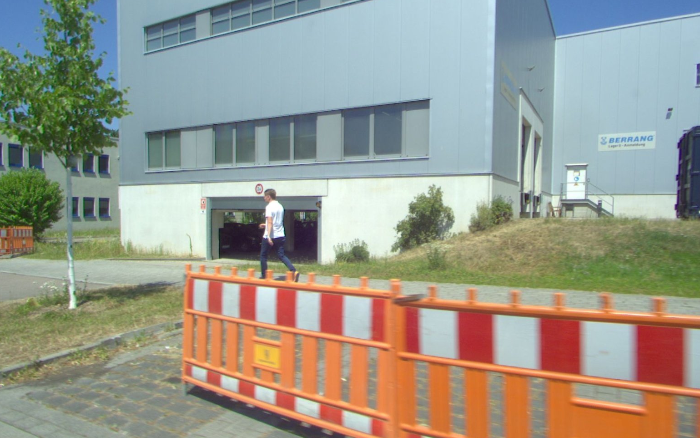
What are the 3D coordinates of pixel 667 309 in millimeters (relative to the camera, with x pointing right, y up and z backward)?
(4425, -1211, -6189)

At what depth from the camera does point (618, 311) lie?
20.2ft

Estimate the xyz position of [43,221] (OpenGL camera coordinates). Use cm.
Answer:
(-1466, -11, -2142)

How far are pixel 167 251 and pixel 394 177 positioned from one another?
11688mm

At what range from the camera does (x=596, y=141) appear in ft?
92.3

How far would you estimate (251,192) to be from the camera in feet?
59.6

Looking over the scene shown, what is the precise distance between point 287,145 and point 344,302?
37.3ft

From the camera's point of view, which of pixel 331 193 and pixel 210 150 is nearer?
pixel 331 193

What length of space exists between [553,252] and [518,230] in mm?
1625

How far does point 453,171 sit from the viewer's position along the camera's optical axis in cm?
1415

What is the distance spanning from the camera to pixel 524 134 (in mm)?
20735

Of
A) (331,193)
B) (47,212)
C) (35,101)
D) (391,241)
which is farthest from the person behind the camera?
(47,212)

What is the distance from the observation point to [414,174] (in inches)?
582

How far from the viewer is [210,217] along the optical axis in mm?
19409

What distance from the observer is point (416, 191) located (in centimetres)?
1468

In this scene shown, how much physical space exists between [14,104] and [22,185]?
17822 millimetres

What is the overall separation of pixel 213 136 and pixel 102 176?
22.5m

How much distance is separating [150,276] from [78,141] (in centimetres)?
487

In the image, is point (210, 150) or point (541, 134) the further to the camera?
point (541, 134)

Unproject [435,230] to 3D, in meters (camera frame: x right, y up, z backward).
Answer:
(2.73, -0.34, -14.13)

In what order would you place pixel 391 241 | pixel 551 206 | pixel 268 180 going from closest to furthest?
pixel 391 241, pixel 268 180, pixel 551 206

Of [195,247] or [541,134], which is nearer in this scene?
[195,247]

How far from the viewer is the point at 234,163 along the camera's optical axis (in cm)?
1879
